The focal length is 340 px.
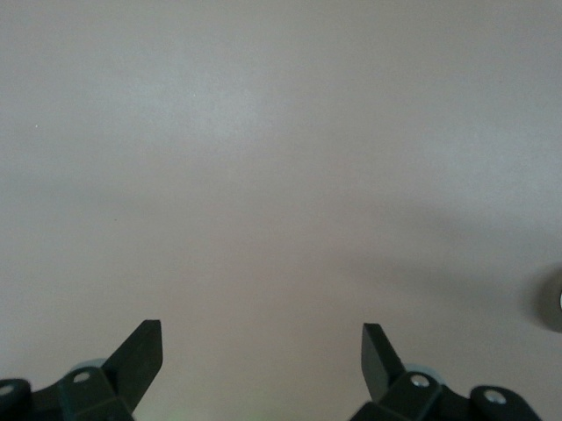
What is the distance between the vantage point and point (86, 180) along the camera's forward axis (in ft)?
1.95

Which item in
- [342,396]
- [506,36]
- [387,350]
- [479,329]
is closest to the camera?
[387,350]

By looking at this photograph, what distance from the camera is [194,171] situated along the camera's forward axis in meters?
0.57

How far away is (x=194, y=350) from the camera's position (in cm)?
62.4

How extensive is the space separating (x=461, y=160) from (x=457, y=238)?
0.12 meters

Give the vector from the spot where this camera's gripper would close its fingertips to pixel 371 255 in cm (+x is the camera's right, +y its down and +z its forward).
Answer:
(15.6, 0.7, 40.2)

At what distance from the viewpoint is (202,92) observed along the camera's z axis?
1.809 ft

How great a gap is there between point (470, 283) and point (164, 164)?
54.7 cm

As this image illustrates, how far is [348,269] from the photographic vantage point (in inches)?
22.58

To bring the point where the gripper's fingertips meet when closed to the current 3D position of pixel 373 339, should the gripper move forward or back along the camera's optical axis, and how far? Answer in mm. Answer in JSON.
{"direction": "back", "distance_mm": 32}

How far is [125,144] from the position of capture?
1.891 feet

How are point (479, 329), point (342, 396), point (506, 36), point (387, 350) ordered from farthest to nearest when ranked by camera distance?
1. point (342, 396)
2. point (479, 329)
3. point (506, 36)
4. point (387, 350)

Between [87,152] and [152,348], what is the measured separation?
1.811 ft

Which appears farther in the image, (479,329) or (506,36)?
(479,329)

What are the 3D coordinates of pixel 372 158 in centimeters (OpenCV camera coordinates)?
(14.2, -8.9, 54.3)

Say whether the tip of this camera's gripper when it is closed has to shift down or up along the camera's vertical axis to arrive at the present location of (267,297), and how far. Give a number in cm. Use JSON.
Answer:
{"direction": "down", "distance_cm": 8.4}

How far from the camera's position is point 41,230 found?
61.5cm

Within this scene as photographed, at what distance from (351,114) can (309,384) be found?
1.560ft

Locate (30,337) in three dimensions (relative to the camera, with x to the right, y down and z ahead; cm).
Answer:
(-49.0, 23.8, 65.2)

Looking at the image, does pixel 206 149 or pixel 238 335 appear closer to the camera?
pixel 206 149

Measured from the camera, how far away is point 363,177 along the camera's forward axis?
54.9 centimetres

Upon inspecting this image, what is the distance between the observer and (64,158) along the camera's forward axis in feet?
1.94

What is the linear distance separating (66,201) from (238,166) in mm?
320

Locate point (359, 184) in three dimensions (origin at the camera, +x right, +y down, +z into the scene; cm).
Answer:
(12.3, -4.8, 55.1)

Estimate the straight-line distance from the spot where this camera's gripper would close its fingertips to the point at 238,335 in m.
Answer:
0.48

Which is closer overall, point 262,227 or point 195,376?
point 262,227

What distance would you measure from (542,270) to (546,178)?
0.15 meters
